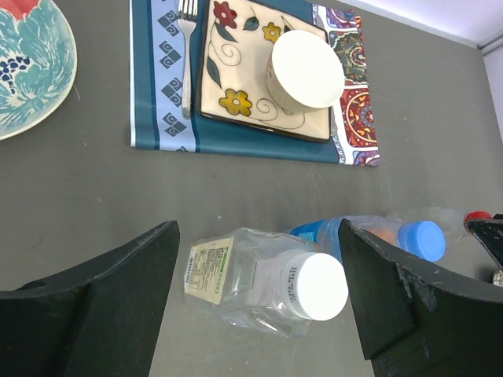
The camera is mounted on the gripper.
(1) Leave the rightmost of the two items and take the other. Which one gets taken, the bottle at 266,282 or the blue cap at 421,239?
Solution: The bottle.
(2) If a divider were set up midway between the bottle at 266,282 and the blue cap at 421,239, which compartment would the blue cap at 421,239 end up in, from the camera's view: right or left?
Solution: Right.
